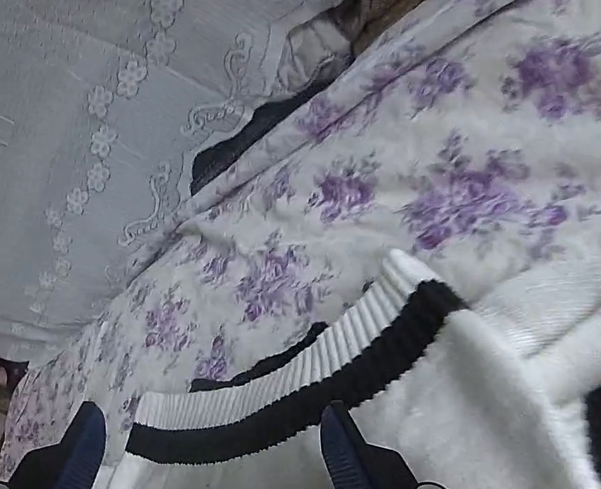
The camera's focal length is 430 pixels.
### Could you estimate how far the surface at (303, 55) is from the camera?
From the lens, the surface at (303, 55) is about 46.1cm away.

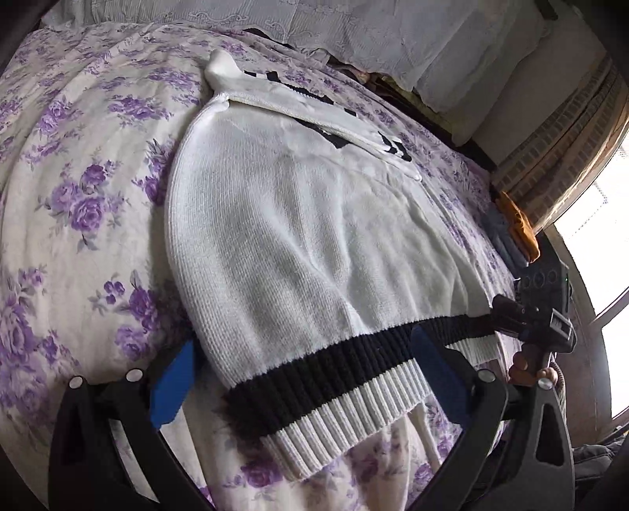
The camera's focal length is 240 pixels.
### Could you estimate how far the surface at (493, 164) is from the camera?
From the lens, the surface at (493, 164) is about 80.0cm away.

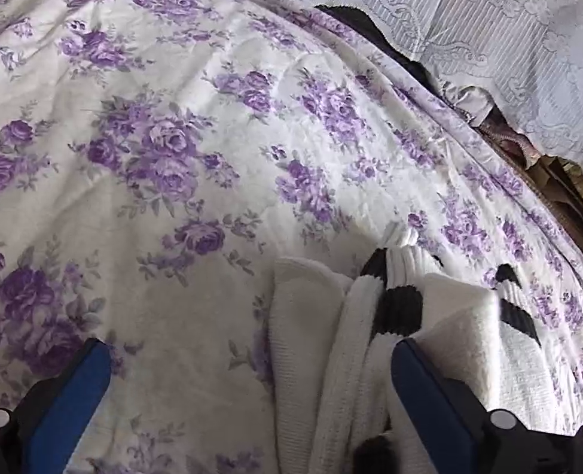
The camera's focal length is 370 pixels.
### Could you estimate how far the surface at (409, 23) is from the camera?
From the lens, the surface at (409, 23) is about 42.7cm away.

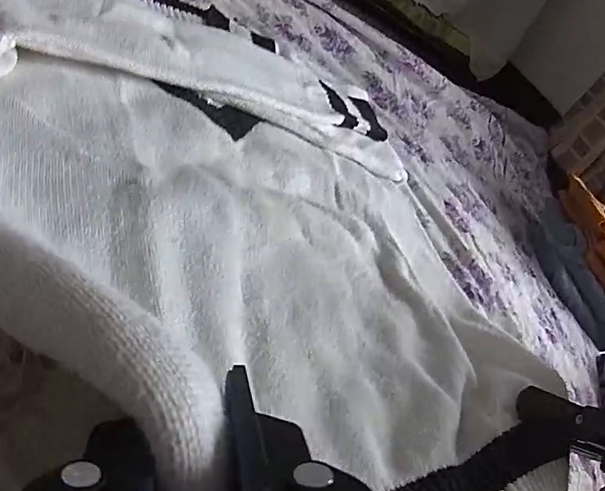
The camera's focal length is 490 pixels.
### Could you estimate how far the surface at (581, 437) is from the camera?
From the lens, the surface at (581, 437) is about 21.7cm away.

